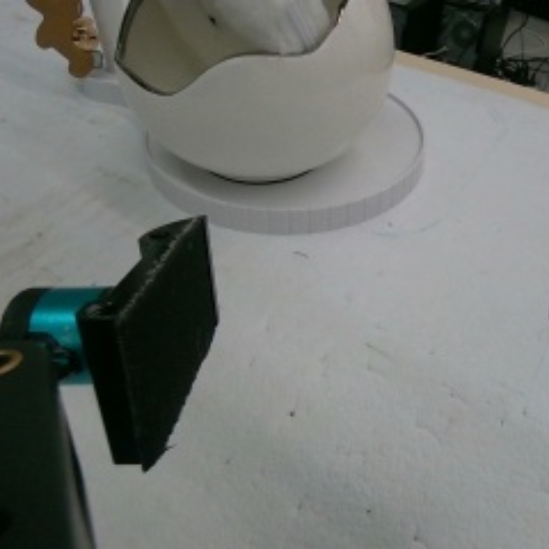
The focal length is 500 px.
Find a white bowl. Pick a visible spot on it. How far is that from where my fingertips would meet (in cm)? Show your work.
Where the fingertips would meet: at (384, 302), depth ≈ 11.2 cm
White bowl: at (255, 115), depth ≈ 20.5 cm
Ahead = object depth - fingertip depth = 20.5 - 11.2 = 9.3 cm
Right of the fingertips ≈ -4.6 cm
Down from the fingertips ≈ -7.2 cm
Straight-line distance = √(ahead² + right² + down²) = √(9.3² + (-4.6)² + (-7.2)²) = 12.6 cm
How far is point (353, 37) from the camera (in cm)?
20.3
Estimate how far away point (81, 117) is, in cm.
32.3
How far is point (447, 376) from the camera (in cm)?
19.8
